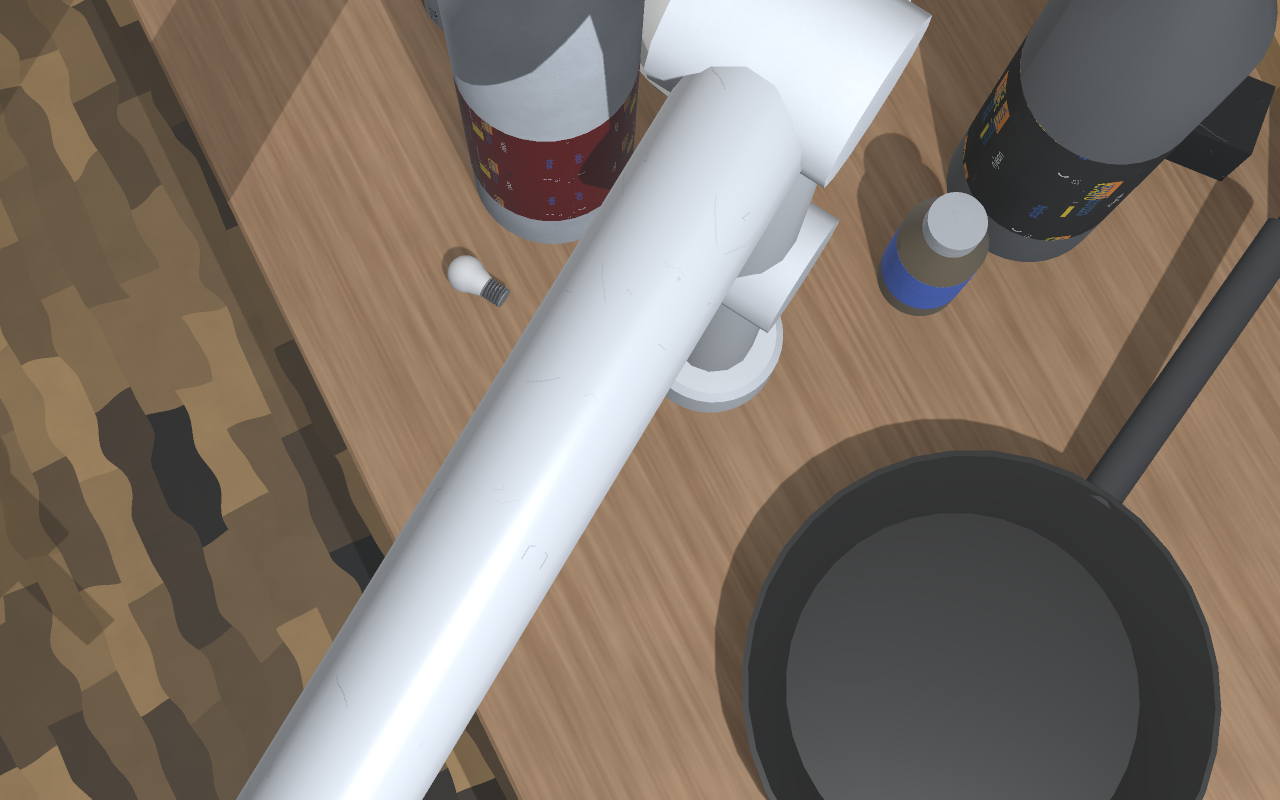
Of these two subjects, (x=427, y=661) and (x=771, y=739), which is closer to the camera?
(x=427, y=661)

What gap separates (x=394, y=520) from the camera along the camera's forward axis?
0.841 m

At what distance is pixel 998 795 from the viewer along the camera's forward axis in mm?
817

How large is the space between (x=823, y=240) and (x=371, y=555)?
0.998m

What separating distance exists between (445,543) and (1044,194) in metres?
0.462

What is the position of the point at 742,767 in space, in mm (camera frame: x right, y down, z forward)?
(53, 190, 820)

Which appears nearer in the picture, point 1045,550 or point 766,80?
point 766,80

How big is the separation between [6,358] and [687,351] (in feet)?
4.323

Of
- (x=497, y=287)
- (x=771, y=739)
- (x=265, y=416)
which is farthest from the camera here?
(x=265, y=416)

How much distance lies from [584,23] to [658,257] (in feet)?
0.773

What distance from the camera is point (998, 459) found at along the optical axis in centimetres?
81.3

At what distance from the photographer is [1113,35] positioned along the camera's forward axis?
64.6cm

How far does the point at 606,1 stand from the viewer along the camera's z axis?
2.084 feet

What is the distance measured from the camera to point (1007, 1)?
0.913 metres

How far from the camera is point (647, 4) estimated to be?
0.887m

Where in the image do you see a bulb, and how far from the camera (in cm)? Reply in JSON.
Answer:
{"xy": [475, 280], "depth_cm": 85.1}

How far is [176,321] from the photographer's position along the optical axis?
160.3cm

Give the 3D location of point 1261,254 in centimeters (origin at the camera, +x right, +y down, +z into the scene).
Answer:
(31.9, -7.5, 81.2)
